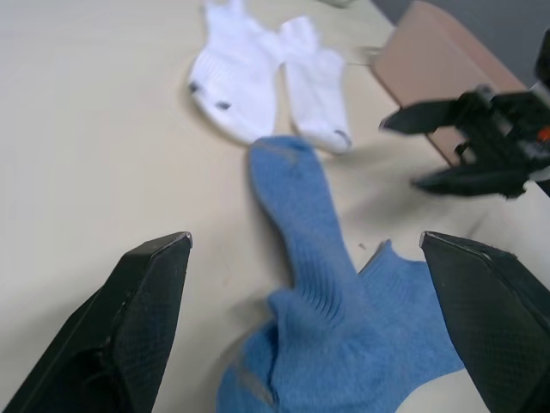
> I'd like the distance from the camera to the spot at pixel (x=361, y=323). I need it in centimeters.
It's roughly 19.4 cm from the lens.
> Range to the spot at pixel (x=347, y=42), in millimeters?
It's 510 mm away.
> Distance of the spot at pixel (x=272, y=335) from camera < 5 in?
No
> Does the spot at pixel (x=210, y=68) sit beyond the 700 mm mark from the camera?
No
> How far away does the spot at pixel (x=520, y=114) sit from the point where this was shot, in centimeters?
21.9 cm, roughly.
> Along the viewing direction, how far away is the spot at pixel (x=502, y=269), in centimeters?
Roughly 7.0 cm from the viewpoint.
